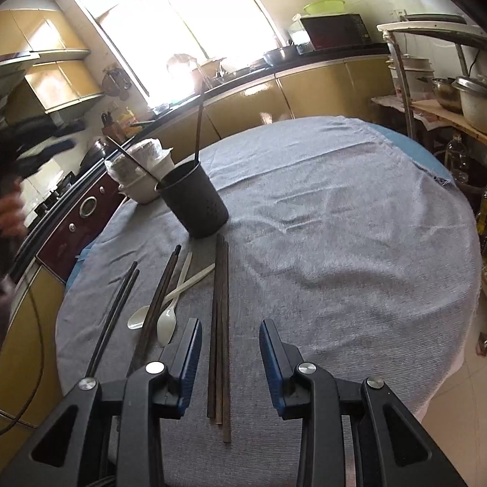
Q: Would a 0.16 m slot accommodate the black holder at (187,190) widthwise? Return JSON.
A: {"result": true}
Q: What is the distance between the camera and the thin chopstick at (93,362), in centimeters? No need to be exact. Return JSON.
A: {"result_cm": 29}
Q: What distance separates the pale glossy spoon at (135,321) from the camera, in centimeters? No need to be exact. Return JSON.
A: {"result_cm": 29}
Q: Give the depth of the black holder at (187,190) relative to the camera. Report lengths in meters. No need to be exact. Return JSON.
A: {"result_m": 0.30}
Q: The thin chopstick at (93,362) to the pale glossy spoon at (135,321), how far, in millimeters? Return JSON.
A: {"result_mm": 111}
